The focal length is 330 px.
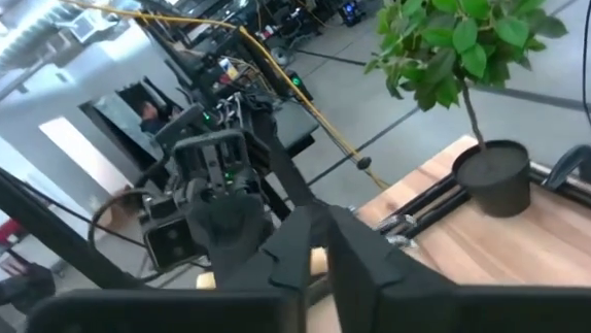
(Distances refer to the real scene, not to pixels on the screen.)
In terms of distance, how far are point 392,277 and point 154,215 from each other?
27.4 centimetres

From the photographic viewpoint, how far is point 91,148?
500.6cm

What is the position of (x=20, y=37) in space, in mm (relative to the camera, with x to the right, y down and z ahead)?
(-3375, -1578, 3934)

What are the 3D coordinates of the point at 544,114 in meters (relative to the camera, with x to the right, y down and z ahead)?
(1.443, -0.300, 1.958)

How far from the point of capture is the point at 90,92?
501.9 centimetres

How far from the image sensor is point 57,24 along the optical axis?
167.66 inches

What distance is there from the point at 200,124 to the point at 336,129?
10.560ft

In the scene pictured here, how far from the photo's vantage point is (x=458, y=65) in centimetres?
43.3

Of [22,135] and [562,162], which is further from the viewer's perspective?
[22,135]

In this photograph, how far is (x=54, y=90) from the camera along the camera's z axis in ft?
15.712

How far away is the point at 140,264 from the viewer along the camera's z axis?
352.5cm

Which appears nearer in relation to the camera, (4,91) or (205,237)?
(205,237)

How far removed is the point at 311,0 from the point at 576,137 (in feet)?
18.381

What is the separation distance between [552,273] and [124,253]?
4.412 meters

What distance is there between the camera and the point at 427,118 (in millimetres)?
2651

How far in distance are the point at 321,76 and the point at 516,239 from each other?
5.006m

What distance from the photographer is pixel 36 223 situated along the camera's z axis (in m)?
0.522

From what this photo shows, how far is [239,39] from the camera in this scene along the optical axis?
1303 millimetres

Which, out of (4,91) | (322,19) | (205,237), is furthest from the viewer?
(322,19)

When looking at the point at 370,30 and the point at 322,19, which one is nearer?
the point at 370,30

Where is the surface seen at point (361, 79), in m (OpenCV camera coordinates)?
(0.832, -1.089, 4.207)

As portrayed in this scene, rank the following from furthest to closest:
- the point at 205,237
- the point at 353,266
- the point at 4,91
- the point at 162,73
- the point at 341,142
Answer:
the point at 162,73 → the point at 4,91 → the point at 341,142 → the point at 205,237 → the point at 353,266

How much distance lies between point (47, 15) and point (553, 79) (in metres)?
5.255
